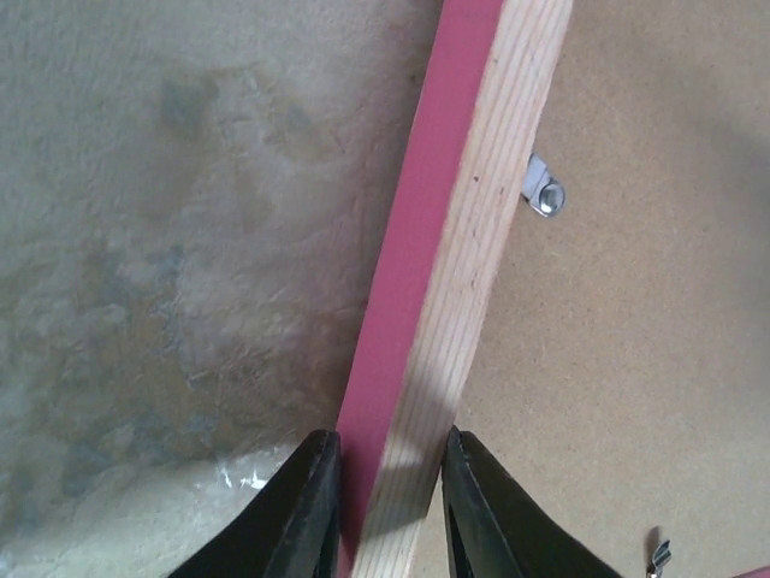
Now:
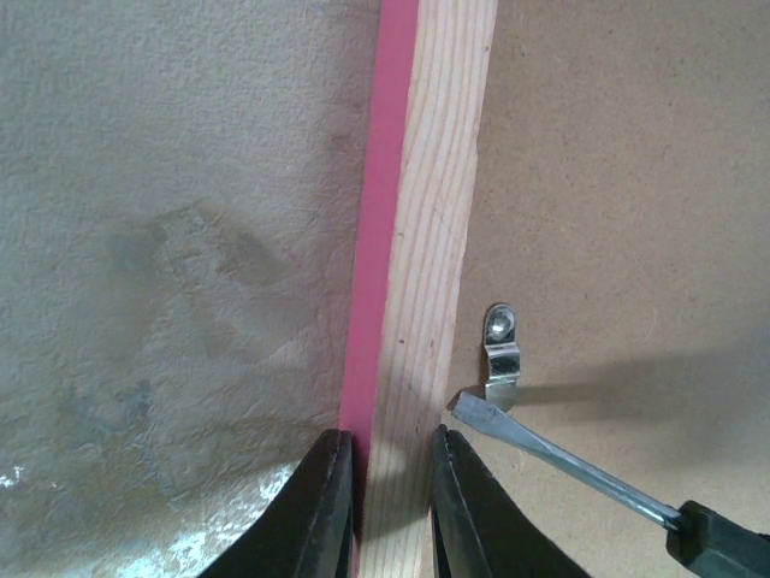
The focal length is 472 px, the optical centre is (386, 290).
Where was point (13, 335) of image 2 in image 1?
[49, 171]
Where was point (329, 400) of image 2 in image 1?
[353, 295]
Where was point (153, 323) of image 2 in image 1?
[194, 184]
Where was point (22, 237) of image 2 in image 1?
[70, 64]
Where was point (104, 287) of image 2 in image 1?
[149, 136]
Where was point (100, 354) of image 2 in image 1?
[136, 208]
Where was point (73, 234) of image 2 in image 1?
[125, 71]
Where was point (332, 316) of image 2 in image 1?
[367, 209]
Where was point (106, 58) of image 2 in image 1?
out of view
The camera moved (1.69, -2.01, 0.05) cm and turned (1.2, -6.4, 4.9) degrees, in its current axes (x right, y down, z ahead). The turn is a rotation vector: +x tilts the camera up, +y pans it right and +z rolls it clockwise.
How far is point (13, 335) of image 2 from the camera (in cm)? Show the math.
Match in image 1: (49, 171)
Lens distortion: small
With the camera's turn undone = (49, 171) rotated by (-1.2, 6.4, -4.9) degrees = (117, 214)
Disparity in y = 214 - 335 = -121 px
Pixels from centre = 214 - 290 = -76 px
Depth = (focal length * move down - pixels from centre * move ahead) / disparity = (472 * (-2.01) - (-76) * 0.05) / (-121) = (-948.72 - (-3.8)) / (-121) = -944.92 / (-121) = 7.8 cm
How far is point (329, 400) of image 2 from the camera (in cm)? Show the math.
Match in image 1: (353, 295)
Lens distortion: small
With the camera's turn undone = (353, 295) rotated by (-1.2, 6.4, -4.9) degrees = (407, 305)
Disparity in y = 305 - 400 = -95 px
Pixels from centre = 305 - 290 = 15 px
Depth = (focal length * move down - pixels from centre * move ahead) / disparity = (472 * (-2.01) - 15 * 0.05) / (-95) = (-948.72 - 0.75) / (-95) = -949.47 / (-95) = 10.0 cm
